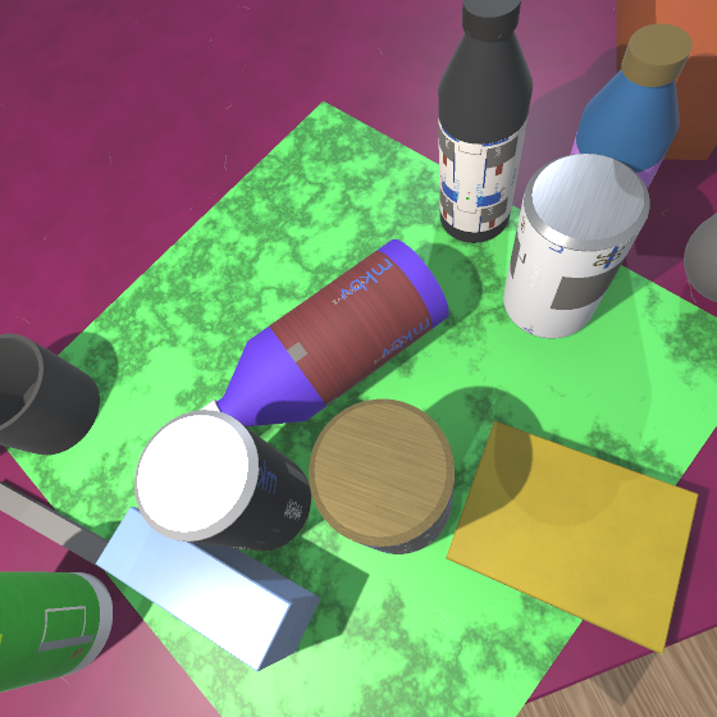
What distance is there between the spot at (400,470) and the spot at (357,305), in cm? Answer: Approx. 12.6 centimetres
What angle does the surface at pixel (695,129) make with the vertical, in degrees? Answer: Approx. 0 deg
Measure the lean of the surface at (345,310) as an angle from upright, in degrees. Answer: Approx. 84 deg
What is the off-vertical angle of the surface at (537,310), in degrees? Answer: Approx. 0 deg
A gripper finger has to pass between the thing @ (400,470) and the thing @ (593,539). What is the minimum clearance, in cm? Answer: Approx. 0.7 centimetres
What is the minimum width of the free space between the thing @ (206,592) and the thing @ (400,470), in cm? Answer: Approx. 4.5 centimetres
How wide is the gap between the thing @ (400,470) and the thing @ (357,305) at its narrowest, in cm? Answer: Approx. 3.7 centimetres
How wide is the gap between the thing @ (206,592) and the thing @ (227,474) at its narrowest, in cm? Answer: Approx. 0.3 centimetres
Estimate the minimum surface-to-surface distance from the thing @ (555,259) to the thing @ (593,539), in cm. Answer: Approx. 7.6 centimetres
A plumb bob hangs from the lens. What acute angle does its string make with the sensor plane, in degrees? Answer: Approx. 66 deg
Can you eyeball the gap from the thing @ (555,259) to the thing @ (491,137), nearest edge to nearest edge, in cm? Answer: Approx. 3.7 centimetres
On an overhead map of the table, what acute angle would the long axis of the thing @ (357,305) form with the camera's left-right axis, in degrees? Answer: Approx. 35 deg
